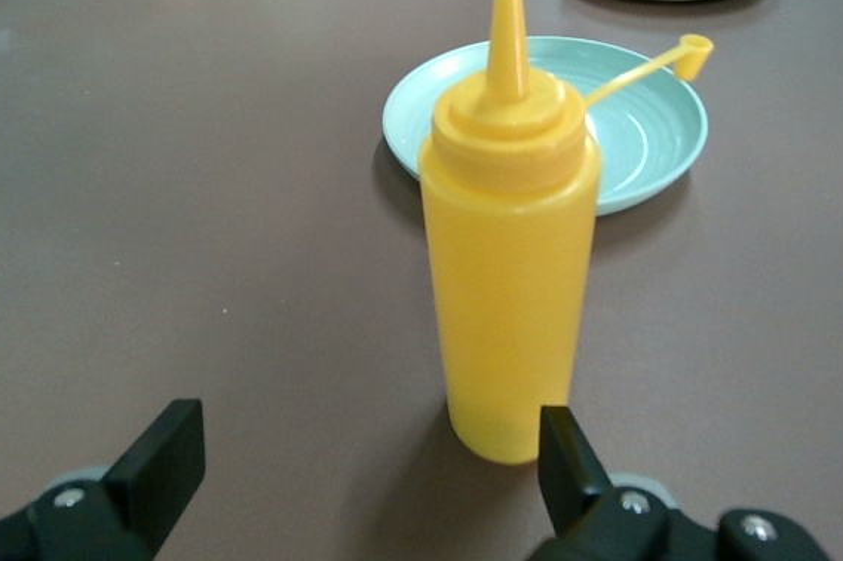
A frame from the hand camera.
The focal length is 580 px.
Where does the mint-green plate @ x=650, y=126 sit, left or right, with respect to the gripper? Answer: right
Robot, how far up or down in your own frame do you need to shift to line up with the yellow plastic squeeze bottle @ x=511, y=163, in inches? Roughly is fine. Count up as positive. Answer: +3
Up or down, and how much, to bring the fingers in line with the mint-green plate in the wrist camera picture, in inches? Roughly is fine. Count up as positive. Answer: +3
left or right of the gripper, the yellow plastic squeeze bottle? Answer: right
How far does the hand have to reach forward to get level with the mint-green plate, in inches? Roughly is fine. Answer: 8
